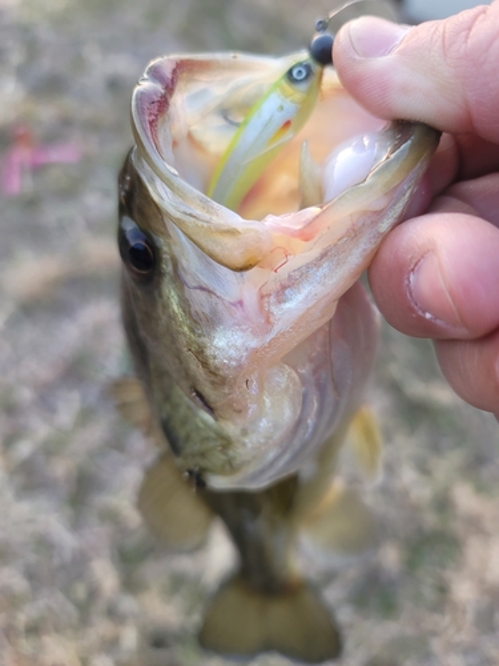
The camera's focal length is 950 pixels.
[request] Based on this photo, what's the distance between the fishing lure @ (266, 131) and the point at (403, 164), in mm? Digits only.
[reply] 37
[request] Based on this photo, what's the distance between the point at (461, 175) and the point at (462, 374), in mm? Digits only.
[reply] 46
[request] At what distance from the camera does the point at (403, 164) appear, in mm? Digits only.
[reply] 159
